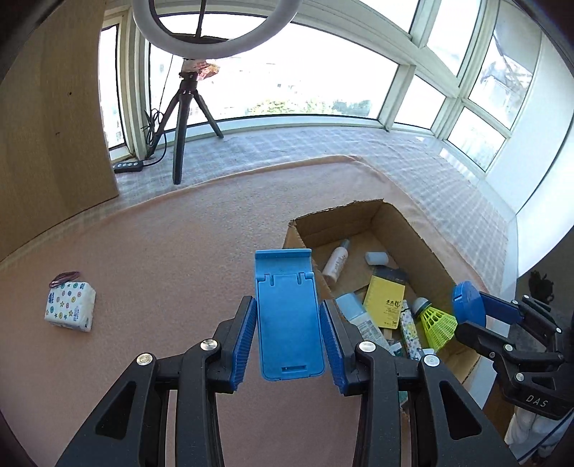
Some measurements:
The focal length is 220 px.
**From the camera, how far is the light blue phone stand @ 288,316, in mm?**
The depth is 118 mm.

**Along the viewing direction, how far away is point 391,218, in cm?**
Approximately 30.0 cm.

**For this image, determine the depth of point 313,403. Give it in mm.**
Looks like 179 mm.

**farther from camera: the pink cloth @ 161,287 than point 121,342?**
yes

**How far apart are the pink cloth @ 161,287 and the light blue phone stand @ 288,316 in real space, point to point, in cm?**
The distance is about 18.2 cm.

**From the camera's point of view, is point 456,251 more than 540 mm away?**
no

